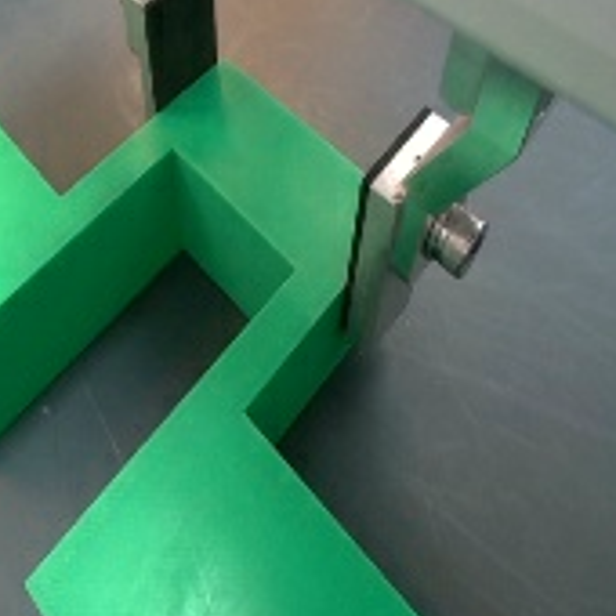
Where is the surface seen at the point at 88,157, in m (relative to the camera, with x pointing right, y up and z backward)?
(-0.070, 0.036, -0.176)

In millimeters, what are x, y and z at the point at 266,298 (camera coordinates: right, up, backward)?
(-11, 2, -144)

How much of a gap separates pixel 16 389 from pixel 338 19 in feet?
0.498

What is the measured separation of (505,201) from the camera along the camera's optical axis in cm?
18.2

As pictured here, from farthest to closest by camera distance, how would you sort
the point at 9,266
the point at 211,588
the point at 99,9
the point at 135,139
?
the point at 99,9, the point at 135,139, the point at 9,266, the point at 211,588

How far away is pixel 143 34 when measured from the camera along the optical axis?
135 mm

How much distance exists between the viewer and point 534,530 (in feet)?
0.448

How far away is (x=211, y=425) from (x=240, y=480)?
0.034 ft

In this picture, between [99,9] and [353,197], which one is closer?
[353,197]

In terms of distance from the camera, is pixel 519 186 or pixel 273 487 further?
pixel 519 186

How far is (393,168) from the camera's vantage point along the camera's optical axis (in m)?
0.109

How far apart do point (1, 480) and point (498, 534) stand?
0.389 ft

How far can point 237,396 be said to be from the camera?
0.371 feet

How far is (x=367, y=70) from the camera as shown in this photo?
0.670 feet

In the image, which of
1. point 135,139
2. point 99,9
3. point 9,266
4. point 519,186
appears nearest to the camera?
point 9,266

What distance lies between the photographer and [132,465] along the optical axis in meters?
0.105

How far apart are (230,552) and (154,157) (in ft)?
0.254

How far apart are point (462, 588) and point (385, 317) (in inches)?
1.91

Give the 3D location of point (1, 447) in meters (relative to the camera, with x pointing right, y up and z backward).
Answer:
(-0.076, -0.026, -0.132)

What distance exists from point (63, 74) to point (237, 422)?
13.5 centimetres

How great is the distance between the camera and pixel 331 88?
199mm

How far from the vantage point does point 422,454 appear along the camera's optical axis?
0.142 metres

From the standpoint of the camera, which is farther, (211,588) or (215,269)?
(215,269)
